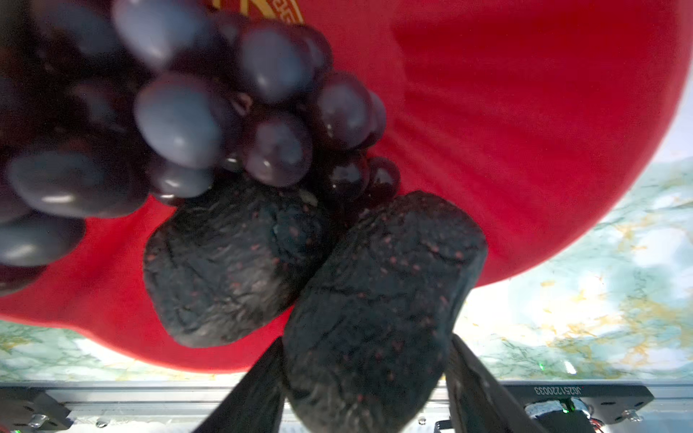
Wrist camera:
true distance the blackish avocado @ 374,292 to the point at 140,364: 10.1 inches.
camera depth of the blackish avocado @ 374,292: 2.7 inches.
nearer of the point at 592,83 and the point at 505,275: The point at 592,83.
